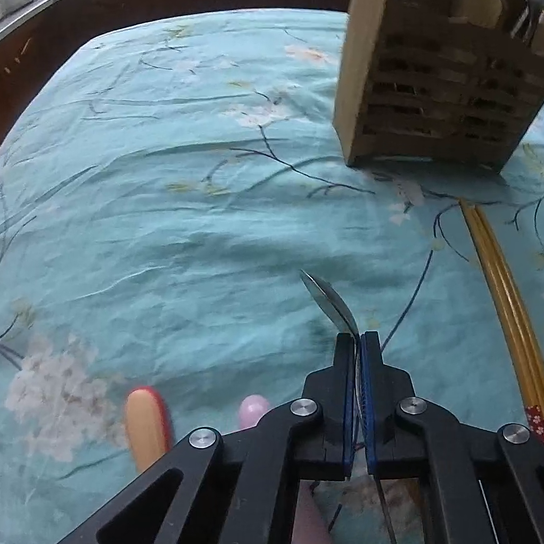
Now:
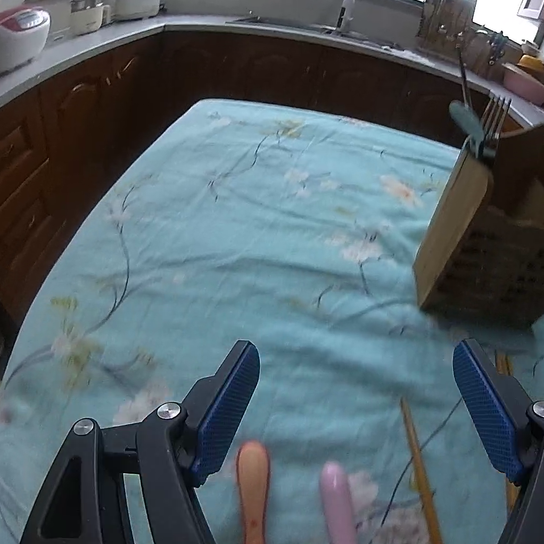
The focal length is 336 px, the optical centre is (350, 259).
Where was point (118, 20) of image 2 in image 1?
[10, 12]
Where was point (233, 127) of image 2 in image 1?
[118, 47]
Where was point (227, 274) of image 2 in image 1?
[101, 183]
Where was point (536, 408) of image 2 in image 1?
on the gripper
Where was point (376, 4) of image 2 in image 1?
out of view
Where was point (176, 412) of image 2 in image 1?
on the gripper
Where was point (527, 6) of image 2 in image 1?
out of view
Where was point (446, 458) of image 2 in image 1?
[423, 356]
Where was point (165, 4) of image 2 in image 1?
out of view
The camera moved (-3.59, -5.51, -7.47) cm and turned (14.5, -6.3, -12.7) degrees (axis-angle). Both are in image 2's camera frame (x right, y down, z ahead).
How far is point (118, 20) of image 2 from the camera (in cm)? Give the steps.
In image 1: (10, 12)
Lens distortion: too large to triangulate
Depth: about 111.2 cm
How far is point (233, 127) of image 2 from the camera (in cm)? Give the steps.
In image 1: (118, 47)
Lens distortion: too large to triangulate
Depth: about 50.0 cm
